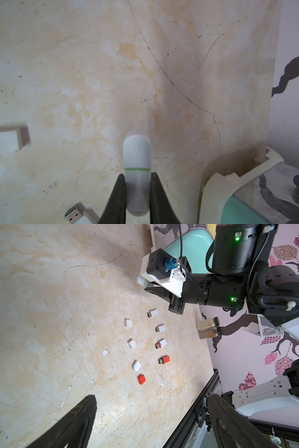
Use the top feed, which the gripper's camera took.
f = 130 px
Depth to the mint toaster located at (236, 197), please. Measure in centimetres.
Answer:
The estimated depth of the mint toaster located at (236, 197) from the camera is 19.5 cm.
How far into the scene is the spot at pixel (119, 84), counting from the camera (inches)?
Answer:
The spot at pixel (119, 84) has a depth from the camera of 4.9 in.
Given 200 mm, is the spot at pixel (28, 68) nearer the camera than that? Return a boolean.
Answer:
true
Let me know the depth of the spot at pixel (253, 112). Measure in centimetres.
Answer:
Looking through the camera, the spot at pixel (253, 112) is about 25.5 cm away.
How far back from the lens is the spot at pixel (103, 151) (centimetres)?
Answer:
From where the picture was taken, the spot at pixel (103, 151) is about 13.1 cm away.
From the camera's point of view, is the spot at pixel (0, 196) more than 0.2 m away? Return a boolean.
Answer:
false
